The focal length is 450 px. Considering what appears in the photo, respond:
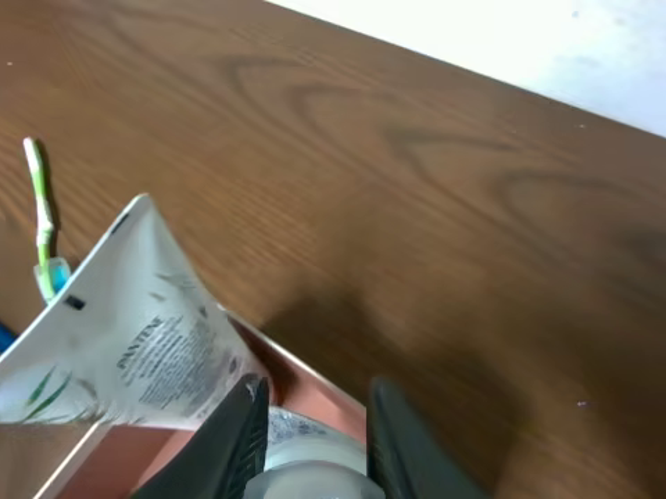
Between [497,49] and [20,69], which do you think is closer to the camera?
[497,49]

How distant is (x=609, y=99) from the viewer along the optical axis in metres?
0.363

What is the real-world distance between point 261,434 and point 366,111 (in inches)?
14.27

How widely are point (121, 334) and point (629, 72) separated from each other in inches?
14.96

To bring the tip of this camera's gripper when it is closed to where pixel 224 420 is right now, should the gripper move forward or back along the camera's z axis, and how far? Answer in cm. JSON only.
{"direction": "back", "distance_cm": 1.9}

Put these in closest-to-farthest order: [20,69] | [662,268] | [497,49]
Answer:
[662,268], [497,49], [20,69]

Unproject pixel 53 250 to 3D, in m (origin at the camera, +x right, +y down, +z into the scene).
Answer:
(-0.240, 0.001, 0.374)

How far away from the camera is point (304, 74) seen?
0.439 meters

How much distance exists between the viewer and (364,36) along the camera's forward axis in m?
0.454

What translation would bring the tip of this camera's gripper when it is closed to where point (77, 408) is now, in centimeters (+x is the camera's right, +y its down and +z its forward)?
(-7.6, 1.6, 4.2)

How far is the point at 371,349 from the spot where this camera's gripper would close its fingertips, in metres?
0.229

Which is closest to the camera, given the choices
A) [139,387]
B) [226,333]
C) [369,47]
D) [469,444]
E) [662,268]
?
[139,387]

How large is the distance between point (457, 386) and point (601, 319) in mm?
111

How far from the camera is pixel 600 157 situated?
0.371 m

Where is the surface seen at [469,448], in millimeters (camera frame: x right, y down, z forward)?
(86, 126, 288)

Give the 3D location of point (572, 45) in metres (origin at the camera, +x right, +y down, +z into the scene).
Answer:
(0.179, -0.154, 0.343)

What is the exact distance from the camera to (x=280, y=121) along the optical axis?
0.416 m

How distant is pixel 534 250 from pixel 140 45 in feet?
1.461

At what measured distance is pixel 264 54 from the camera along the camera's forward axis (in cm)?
45.6

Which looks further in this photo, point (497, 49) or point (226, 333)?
point (497, 49)

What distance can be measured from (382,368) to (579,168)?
227 mm

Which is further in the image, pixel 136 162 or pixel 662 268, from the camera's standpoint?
pixel 136 162

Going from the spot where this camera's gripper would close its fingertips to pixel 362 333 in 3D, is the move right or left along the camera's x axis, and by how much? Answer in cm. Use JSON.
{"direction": "right", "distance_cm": 2.6}

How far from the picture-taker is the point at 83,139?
0.425m

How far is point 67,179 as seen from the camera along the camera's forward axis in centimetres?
40.5

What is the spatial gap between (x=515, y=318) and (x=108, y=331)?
0.271 m

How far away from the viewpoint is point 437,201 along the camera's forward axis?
367 millimetres
